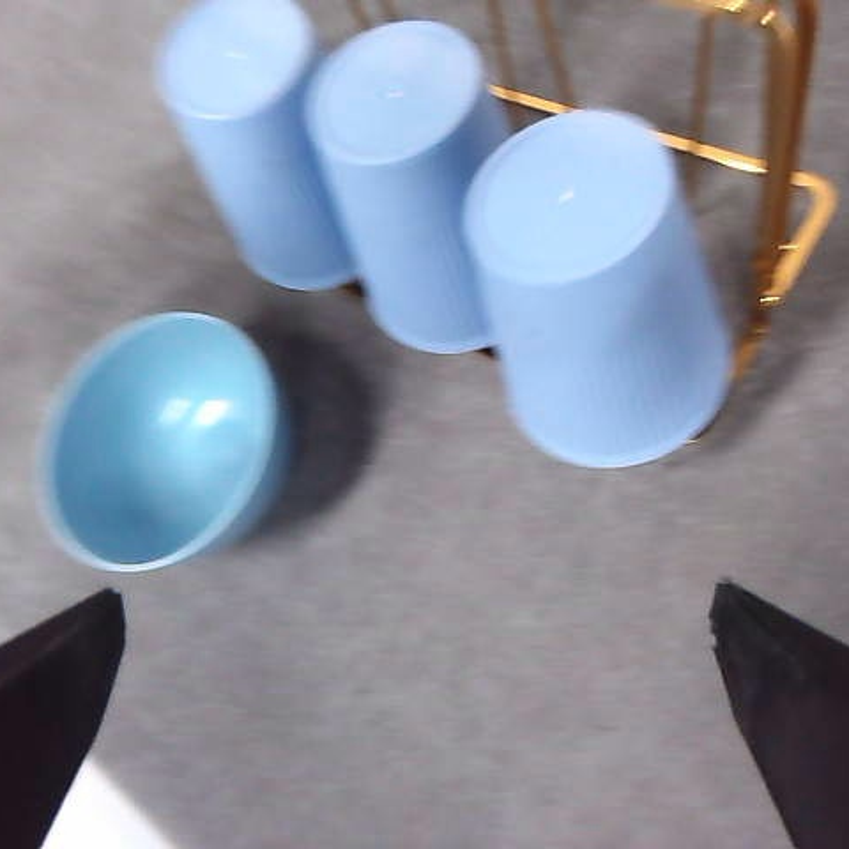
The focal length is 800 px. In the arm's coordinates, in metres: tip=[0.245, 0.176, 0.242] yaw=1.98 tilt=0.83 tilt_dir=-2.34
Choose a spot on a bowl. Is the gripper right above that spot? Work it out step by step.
Bowl: at (160, 441)
Spot straight below the gripper: (633, 693)
Offset right in the picture ≈ -0.221 m
Offset up in the picture ≈ 0.123 m
Picture right, in the arm's axes = (cos(yaw), sin(yaw)) = (cos(1.98), sin(1.98)) = (-0.398, 0.917)
Picture up, in the arm's axes = (-sin(yaw), cos(yaw)) = (-0.917, -0.398)
Move = offset right * picture right + offset up * picture up = -0.221 * (-0.398, 0.917) + 0.123 * (-0.917, -0.398) = (-0.025, -0.252) m
Goal = tip + move = (0.245, 0.176) + (-0.025, -0.252) = (0.220, -0.076) m
Length of the move = sqrt((-0.025)^2 + (-0.252)^2) = 0.253 m
Lined up (within 0.02 m)? 0.253 >= 0.02, so no
